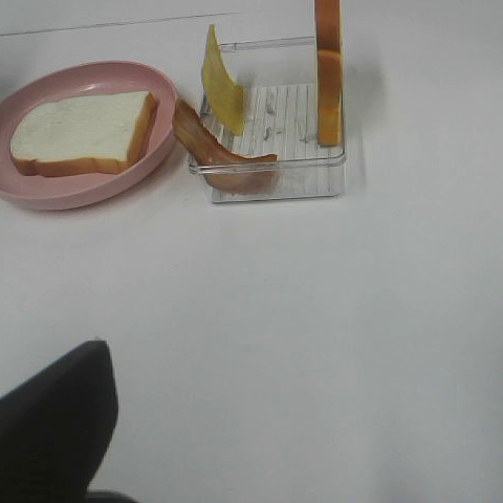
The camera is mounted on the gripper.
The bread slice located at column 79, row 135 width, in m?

Close to 0.131 meters.

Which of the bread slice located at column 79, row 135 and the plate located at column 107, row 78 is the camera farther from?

My answer is the plate.

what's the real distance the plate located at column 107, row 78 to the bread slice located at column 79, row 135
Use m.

Estimated: 0.112 meters.

